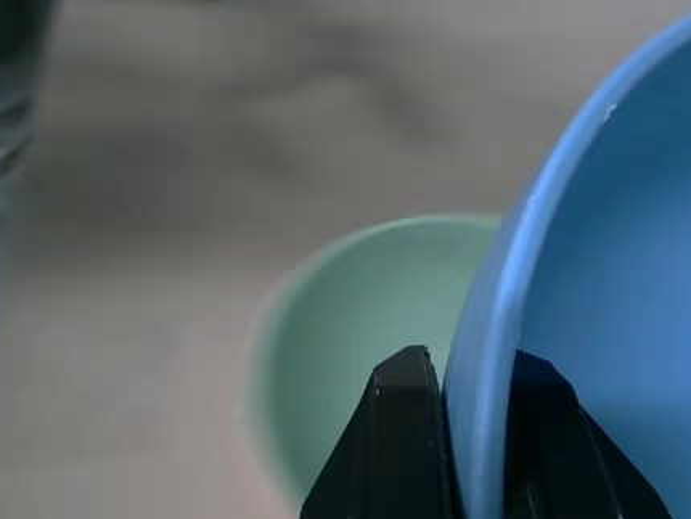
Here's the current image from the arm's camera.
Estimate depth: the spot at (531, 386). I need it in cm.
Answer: Estimated at 7.1 cm.
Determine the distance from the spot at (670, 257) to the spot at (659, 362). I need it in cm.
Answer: I get 2.1 cm.
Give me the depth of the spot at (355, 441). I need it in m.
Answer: I'd say 0.070 m.
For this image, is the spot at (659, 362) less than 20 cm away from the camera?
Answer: yep
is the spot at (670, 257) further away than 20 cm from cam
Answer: nope
